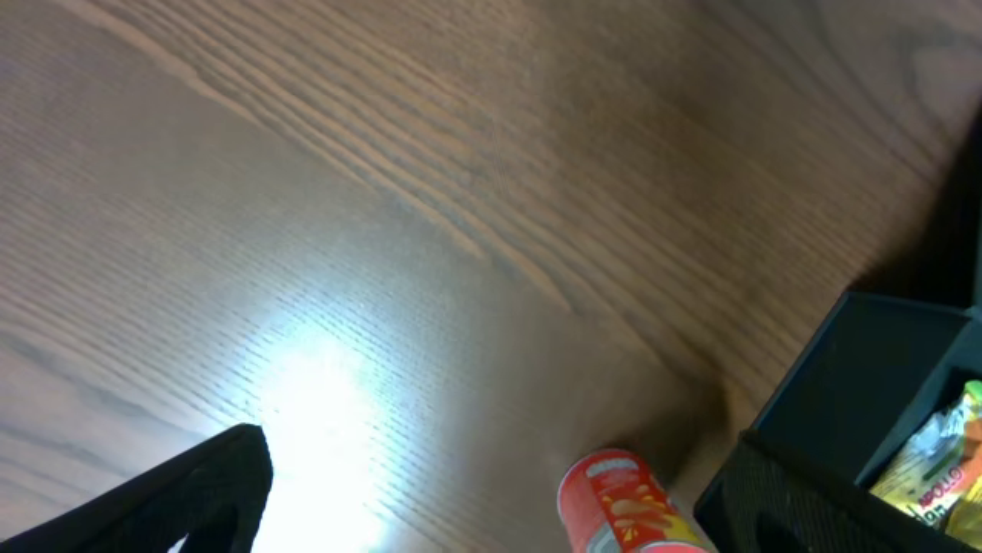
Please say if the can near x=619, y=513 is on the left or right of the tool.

Right

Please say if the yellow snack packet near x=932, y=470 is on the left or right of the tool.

Right

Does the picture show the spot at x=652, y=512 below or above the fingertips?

Below

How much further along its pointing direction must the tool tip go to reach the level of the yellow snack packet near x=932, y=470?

Roughly 6.2 in

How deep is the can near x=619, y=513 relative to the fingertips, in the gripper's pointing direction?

Roughly 4.3 in

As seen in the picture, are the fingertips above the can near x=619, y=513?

Yes

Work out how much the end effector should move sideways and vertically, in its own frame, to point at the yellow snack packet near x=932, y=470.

11.0 in right; 7.0 in down

